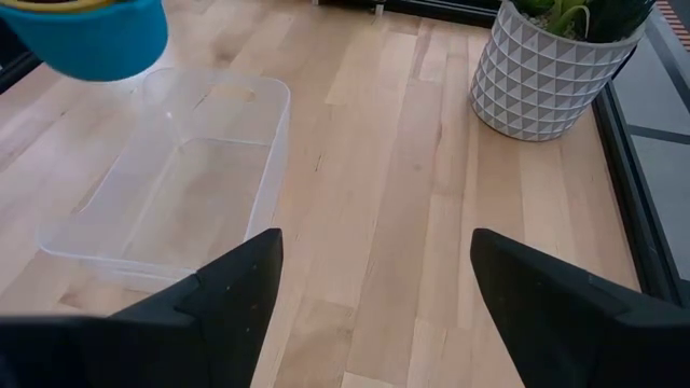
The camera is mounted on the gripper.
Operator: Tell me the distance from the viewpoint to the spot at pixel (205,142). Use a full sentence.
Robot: From the look of it, the spot at pixel (205,142) is 387 millimetres from the camera.
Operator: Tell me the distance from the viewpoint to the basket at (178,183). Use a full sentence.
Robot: From the look of it, the basket at (178,183) is 352 millimetres from the camera.
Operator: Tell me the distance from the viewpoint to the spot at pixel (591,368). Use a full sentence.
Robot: From the look of it, the spot at pixel (591,368) is 61 millimetres from the camera.
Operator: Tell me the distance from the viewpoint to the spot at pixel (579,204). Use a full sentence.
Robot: From the look of it, the spot at pixel (579,204) is 361 millimetres from the camera.
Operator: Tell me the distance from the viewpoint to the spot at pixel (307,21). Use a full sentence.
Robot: From the look of it, the spot at pixel (307,21) is 545 millimetres from the camera.
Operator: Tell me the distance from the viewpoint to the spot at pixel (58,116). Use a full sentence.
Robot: From the look of it, the spot at pixel (58,116) is 401 millimetres from the camera.
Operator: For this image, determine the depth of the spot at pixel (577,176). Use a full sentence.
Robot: Along the camera's viewing axis, the spot at pixel (577,176) is 384 millimetres out.
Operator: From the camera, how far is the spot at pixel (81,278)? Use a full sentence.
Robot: From the viewpoint of this photo, the spot at pixel (81,278) is 290 millimetres away.
